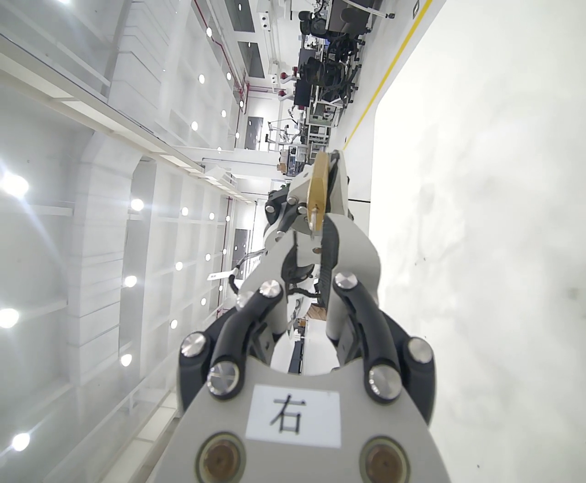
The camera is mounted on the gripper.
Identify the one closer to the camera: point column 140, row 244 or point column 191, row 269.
Point column 140, row 244.

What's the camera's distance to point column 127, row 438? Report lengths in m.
~4.15 metres.

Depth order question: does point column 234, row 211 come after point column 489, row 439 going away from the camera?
Yep.

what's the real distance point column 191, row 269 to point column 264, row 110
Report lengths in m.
~5.72 metres.

